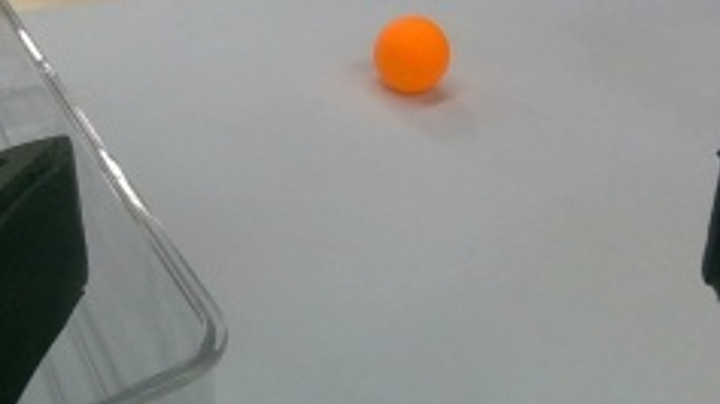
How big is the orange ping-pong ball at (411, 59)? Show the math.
Physical size ≈ 3.9 cm
Opposite edges: (411, 16), (411, 92)
Apparent size = 92 - 16 = 76 px
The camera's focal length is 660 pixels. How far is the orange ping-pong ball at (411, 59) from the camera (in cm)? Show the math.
Distance = focal length · physical size / apparent size = 660 · 3.9 / 76 = 33.9 cm
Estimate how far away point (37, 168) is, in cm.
7.9
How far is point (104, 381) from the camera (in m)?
0.18
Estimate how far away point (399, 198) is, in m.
0.27
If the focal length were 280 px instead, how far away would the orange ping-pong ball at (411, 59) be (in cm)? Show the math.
Distance = focal length · physical size / apparent size = 280 · 3.9 / 76 = 14.4 cm
